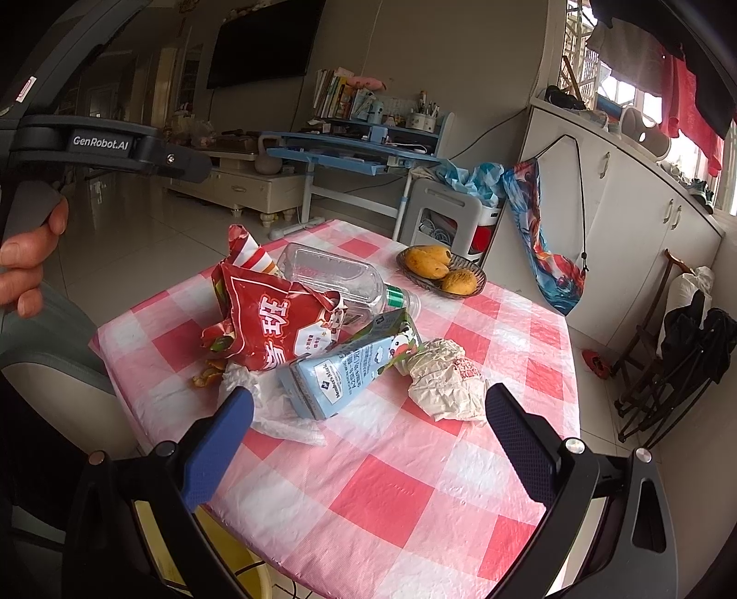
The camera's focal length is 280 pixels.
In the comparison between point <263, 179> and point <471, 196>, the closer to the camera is point <471, 196>.
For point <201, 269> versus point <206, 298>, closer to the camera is point <206, 298>.
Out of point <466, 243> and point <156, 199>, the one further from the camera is point <156, 199>.
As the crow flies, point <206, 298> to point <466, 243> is 1059 millimetres.
